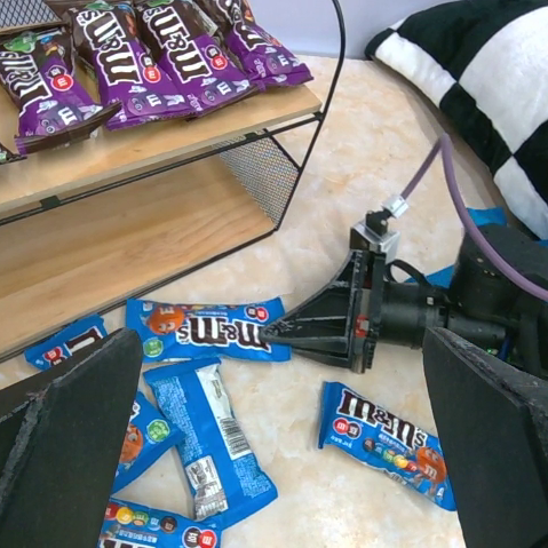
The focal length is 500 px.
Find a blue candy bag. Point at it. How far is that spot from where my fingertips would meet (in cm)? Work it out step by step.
Where the fingertips would meet: at (281, 338), depth ~ 14.9 cm
Blue candy bag: at (231, 485), depth ~ 36.3 cm
Forward = object depth - fingertip depth = 36.3 - 14.9 = 21.4 cm
Right of the fingertips ~ -3.7 cm
Down from the fingertips ~ 13.7 cm
Straight-line distance = sqrt(forward**2 + right**2 + down**2) = sqrt(21.4**2 + (-3.7)**2 + 13.7**2) = 25.7 cm
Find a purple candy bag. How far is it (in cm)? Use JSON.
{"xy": [211, 79], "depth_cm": 34.7}
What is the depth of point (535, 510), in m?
0.08
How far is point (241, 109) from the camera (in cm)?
36.2
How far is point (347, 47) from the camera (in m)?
0.77
